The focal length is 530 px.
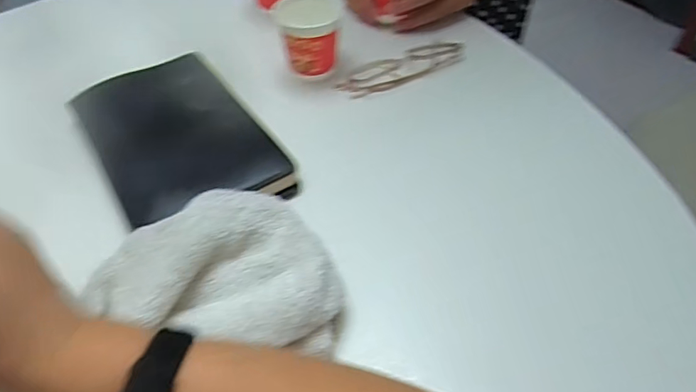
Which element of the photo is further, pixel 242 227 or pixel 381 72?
pixel 381 72

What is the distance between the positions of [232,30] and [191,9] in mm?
66

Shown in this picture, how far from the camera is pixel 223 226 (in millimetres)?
350

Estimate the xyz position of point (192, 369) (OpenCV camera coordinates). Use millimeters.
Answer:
(-77, 85, 256)

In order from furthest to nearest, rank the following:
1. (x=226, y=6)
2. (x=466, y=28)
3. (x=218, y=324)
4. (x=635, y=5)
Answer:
(x=635, y=5) > (x=226, y=6) > (x=466, y=28) > (x=218, y=324)

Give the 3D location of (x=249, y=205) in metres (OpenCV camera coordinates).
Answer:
(-0.069, 0.007, 0.363)

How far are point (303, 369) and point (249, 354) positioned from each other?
2.9 cm

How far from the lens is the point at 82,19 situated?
697 mm

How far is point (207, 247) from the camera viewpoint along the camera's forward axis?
34.3 cm

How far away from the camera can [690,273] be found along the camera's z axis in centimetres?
40.5

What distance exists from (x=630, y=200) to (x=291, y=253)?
29.9 cm

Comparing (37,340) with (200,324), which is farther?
(200,324)

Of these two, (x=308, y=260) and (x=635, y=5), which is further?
(x=635, y=5)

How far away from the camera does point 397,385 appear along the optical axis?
28.5 centimetres

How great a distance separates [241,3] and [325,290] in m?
0.487

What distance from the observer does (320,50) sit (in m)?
0.528

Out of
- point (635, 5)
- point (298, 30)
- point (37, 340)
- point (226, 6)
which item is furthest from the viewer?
point (635, 5)

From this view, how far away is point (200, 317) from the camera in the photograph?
0.340 meters

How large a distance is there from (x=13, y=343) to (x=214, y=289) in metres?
0.136

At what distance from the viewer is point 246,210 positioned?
0.360 metres

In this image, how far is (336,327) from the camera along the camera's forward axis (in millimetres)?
356

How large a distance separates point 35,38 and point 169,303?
1.824 ft

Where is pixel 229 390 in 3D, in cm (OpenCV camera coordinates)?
(-6.0, 9.7, 26.2)
